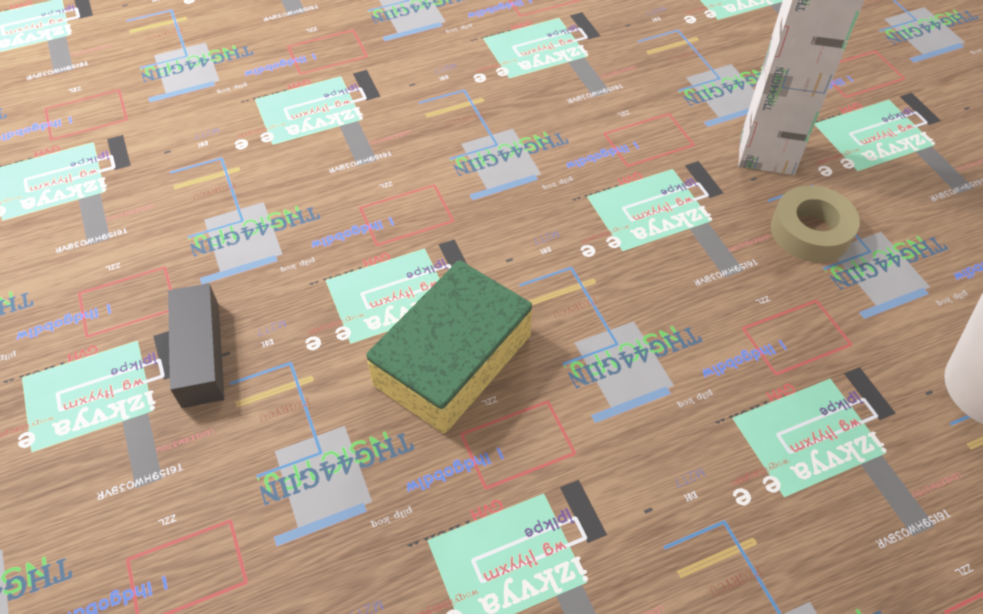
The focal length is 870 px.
What distance separates the block seen at (195, 346) from the camera? Answer: 22.6 inches.
Which is the more distant of pixel (91, 43) and pixel (829, 36)? Answer: Pixel (91, 43).
Along the viewing direction, how far away is the sponge seen at (450, 345)? Answer: 22.0 inches.
I want to know how far pixel (172, 219) is from the camera. Answer: 26.4 inches.
What is the true 3D distance from the sponge seen at (450, 345) to the block seen at (195, 346)? Answer: 6.7 inches.
What's the distance from my viewpoint to pixel (766, 95)? Answer: 25.3 inches.
what is distance of pixel (186, 318) to the camera Answer: 23.1 inches.
